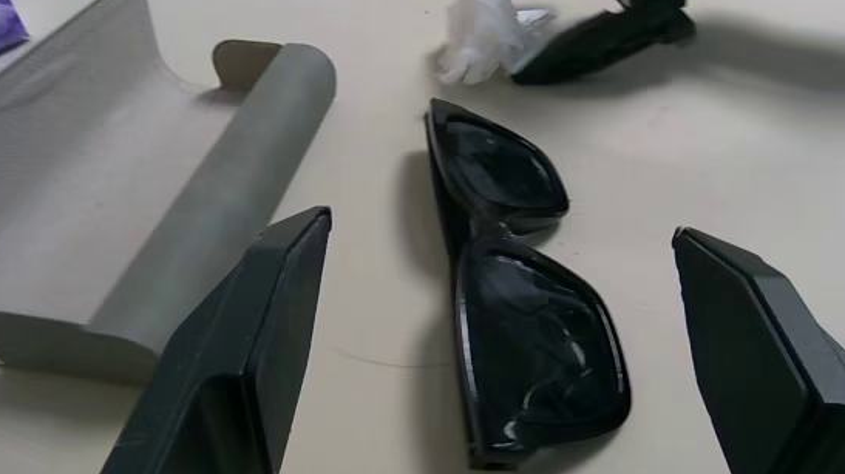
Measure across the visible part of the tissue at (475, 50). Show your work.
Actual span ≈ 4.8 cm
Edges: (448, 83), (513, 6)
Span in pixels = √((513 − 448)² + (83 − 6)²) = 101 px
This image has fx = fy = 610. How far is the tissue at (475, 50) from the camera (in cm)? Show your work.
Depth = focal length × actual span ÷ span in pixels = 610 × 4.8 ÷ 101 = 29.0 cm
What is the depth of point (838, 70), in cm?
30.7
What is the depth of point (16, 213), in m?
0.214
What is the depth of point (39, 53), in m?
0.209
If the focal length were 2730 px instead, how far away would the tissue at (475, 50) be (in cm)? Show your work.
Depth = focal length × actual span ÷ span in pixels = 2730 × 4.8 ÷ 101 = 129.7 cm
